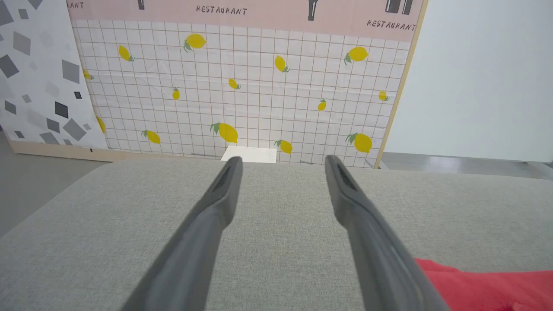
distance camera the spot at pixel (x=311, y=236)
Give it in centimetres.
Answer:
It's about 26 centimetres away.
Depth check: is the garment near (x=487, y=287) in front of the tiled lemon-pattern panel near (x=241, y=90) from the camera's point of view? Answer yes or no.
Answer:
Yes.
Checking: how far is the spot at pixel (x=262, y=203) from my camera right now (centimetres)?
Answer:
Maybe 30 centimetres.
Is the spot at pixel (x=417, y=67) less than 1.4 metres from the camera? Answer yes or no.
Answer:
Yes.
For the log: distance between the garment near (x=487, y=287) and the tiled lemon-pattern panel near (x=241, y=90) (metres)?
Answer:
approx 0.82 metres
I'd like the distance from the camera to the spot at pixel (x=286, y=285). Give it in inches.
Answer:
It's about 8 inches away.
